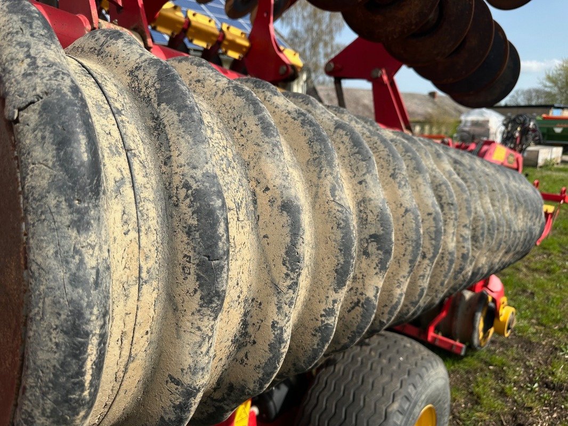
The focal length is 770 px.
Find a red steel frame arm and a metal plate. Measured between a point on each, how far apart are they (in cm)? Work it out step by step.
Red steel frame arm: pixel (379, 77), depth: about 380.3 cm
Metal plate: pixel (484, 69), depth: about 362.1 cm
Difference in the image plane: about 47.5 cm
Depth difference = 380.3 - 362.1 = 18.2 cm
Distance = sqrt(difference in the image plane^2 + depth difference^2) = sqrt(47.5^2 + 18.2^2) = 50.9 cm
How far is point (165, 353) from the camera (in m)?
2.10
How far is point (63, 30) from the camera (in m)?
2.43
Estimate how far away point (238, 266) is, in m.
2.17
